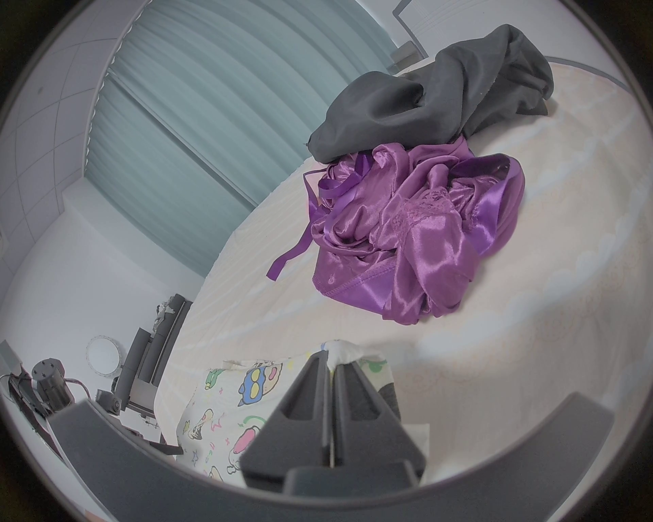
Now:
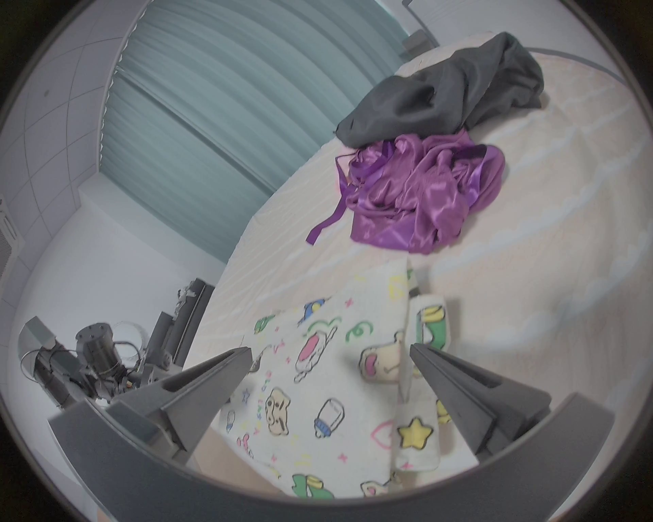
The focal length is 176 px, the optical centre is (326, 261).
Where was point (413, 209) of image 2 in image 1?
[393, 251]
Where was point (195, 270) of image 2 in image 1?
[174, 286]
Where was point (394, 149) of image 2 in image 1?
[372, 162]
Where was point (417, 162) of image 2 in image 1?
[400, 181]
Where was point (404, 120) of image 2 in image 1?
[383, 123]
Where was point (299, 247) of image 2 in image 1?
[261, 281]
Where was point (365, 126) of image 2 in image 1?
[334, 134]
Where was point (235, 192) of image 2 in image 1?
[217, 206]
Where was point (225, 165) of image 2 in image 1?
[207, 178]
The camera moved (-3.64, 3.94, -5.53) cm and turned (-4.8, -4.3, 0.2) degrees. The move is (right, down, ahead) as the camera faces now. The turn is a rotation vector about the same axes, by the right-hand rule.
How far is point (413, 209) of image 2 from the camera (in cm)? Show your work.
In image 1: (393, 251)
Lens distortion: too large to triangulate
Estimated depth ≈ 19.1 cm
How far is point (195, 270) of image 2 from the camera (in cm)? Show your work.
In image 1: (174, 286)
Lens distortion: too large to triangulate
Estimated depth ≈ 214.2 cm
